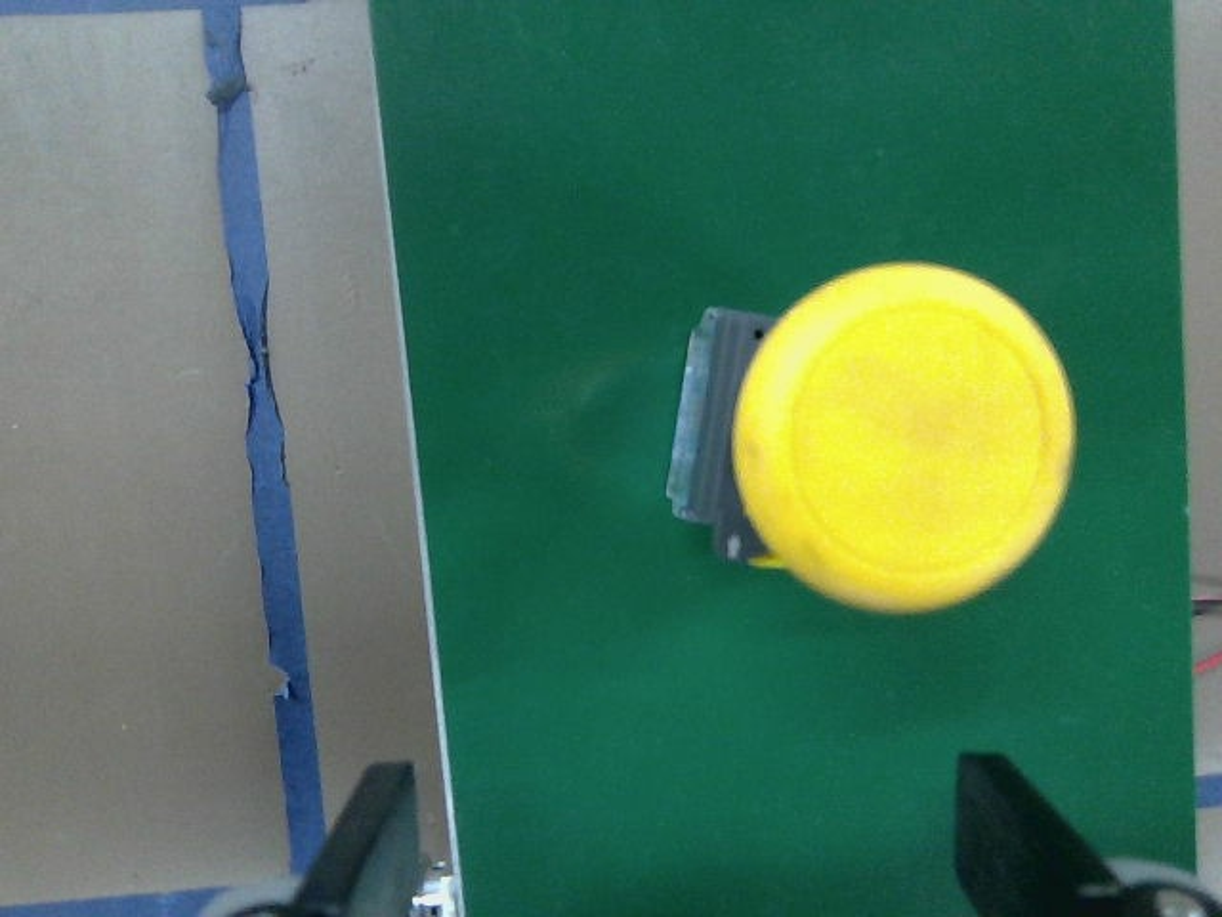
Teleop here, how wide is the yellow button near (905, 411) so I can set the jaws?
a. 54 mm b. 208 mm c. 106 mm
a

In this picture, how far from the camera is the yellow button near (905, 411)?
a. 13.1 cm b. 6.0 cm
a

